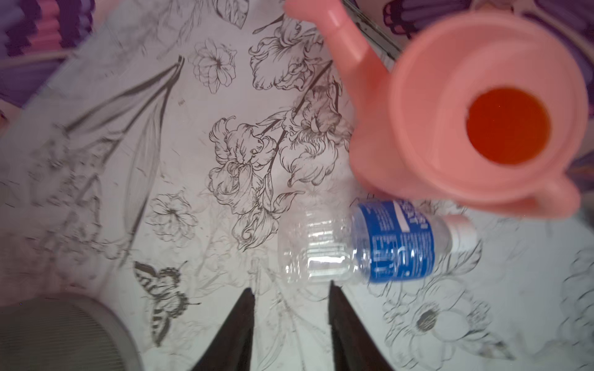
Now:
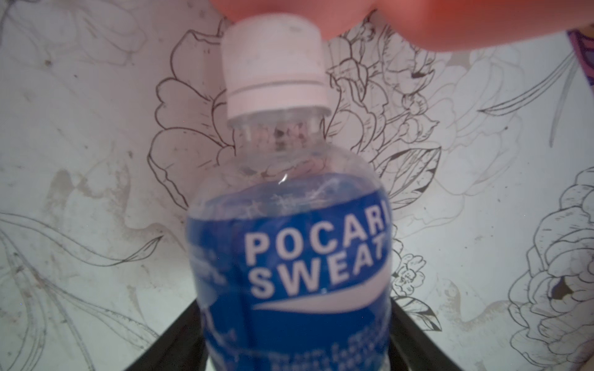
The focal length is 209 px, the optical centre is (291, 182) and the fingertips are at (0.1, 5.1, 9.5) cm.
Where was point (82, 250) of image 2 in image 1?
[306, 292]
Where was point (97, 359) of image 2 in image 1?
[305, 356]
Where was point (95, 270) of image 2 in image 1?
[311, 303]
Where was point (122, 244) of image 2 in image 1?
[324, 290]
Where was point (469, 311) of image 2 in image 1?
[532, 346]
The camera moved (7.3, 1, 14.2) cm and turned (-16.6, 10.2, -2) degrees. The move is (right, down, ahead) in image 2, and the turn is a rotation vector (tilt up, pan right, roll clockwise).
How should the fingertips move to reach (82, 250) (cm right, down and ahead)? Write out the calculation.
Same point in image 1: (306, 292)
Lens distortion: small
Without the rotation = (306, 292) rotated by (16.6, -10.2, 2) degrees = (266, 223)
Parallax in x = 266 − 82 = 184 px
Pixels from centre = 266 − 291 = -25 px
Depth = (focal length × move right − pixels from centre × move ahead) / parallax = (209 × 7.3 − (-25) × 14.2) / 184 = (1525.7 − (-355)) / 184 = 1880.7 / 184 = 10.2 cm
Right of the camera ≈ -10.2 cm
Down from the camera ≈ 3.1 cm
From the fingertips = (right, down, depth) − fingertips = (-10.2, 3.1, 10.2) − (0.1, 5.1, 9.5) = (-10.3, -2.0, 0.7) cm
Would the fingertips close on that exact spot? no
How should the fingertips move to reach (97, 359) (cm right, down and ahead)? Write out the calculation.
Same point in image 1: (305, 356)
Lens distortion: small
Without the rotation = (305, 356) rotated by (16.6, -10.2, 2) degrees = (264, 272)
Parallax in x = 264 − 97 = 167 px
Pixels from centre = 264 − 291 = -27 px
Depth = (focal length × move right − pixels from centre × move ahead) / parallax = (209 × 7.3 − (-27) × 14.2) / 167 = (1525.7 − (-383.4)) / 167 = 1909.1 / 167 = 11.4 cm
Right of the camera ≈ -10.6 cm
Down from the camera ≈ 9.1 cm
From the fingertips = (right, down, depth) − fingertips = (-10.6, 9.1, 11.4) − (0.1, 5.1, 9.5) = (-10.7, 4.0, 1.9) cm
Would the fingertips close on that exact spot? no
